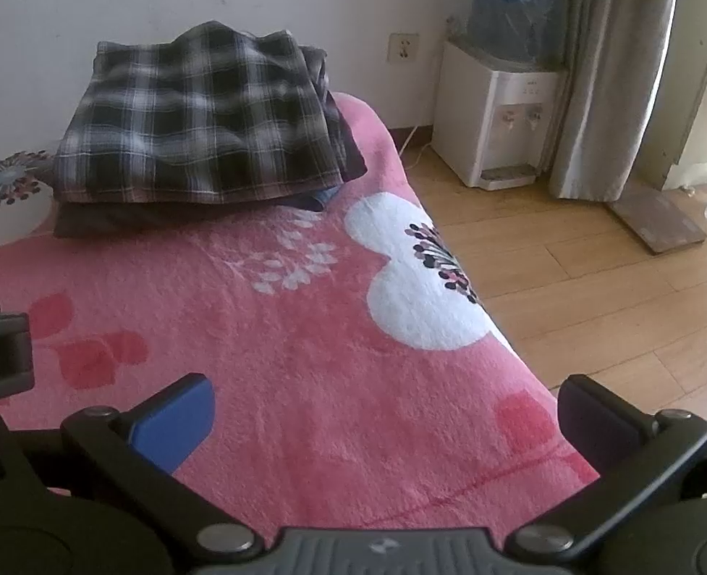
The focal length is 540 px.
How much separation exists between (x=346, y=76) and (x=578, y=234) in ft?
2.508

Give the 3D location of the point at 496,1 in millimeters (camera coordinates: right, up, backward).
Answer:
(347, 704, -1146)

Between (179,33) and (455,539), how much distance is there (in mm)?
1382

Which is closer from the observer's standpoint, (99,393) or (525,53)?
(99,393)

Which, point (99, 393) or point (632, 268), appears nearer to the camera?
point (99, 393)

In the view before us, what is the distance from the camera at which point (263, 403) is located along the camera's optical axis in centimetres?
34.5

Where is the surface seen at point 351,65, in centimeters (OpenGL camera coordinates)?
(-1.0, 61.1, -138.2)

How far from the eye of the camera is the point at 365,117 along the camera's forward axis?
65.2cm

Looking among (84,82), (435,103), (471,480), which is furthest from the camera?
(435,103)

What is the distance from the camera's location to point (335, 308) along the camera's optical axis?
15.96 inches

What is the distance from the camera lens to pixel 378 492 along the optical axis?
29.8cm

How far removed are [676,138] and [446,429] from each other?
139.0cm

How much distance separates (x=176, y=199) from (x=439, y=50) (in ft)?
3.959

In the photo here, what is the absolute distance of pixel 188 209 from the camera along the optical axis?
455 mm

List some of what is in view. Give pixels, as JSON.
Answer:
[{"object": "water dispenser", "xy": [509, 118]}]

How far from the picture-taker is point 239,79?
0.474 metres

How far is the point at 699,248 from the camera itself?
4.072 ft

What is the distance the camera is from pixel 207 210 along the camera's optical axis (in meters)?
0.464
